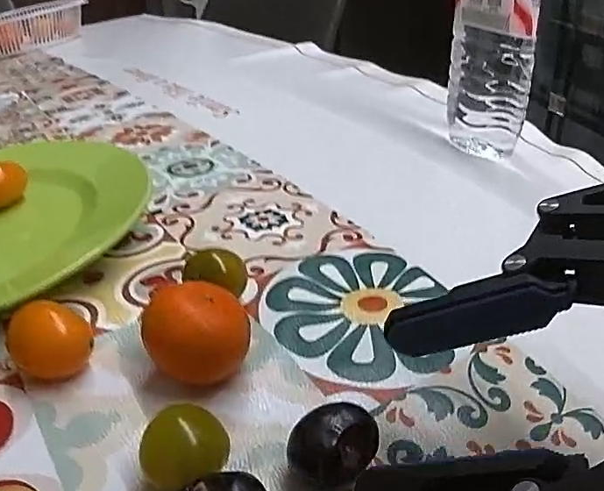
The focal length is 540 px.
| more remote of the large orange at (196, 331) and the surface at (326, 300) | The surface at (326, 300). |
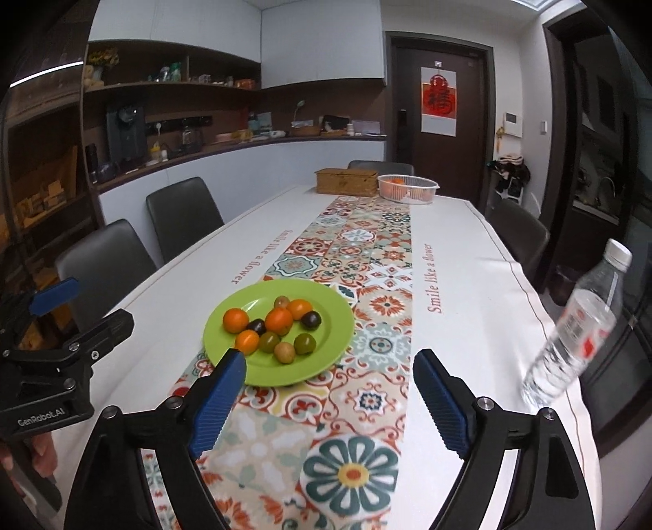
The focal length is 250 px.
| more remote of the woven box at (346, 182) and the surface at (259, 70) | The surface at (259, 70). |
